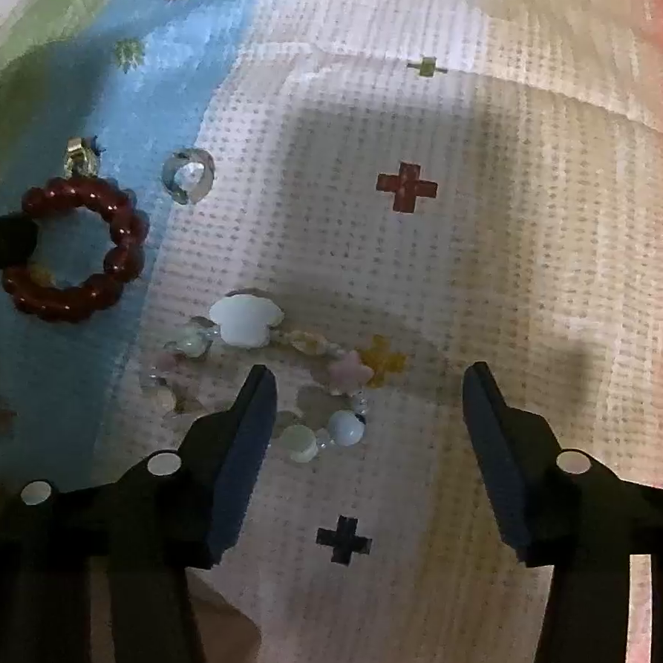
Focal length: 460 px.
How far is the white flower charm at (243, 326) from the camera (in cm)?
14.2
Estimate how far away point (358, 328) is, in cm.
13.9
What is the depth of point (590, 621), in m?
0.042
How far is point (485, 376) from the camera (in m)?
0.107
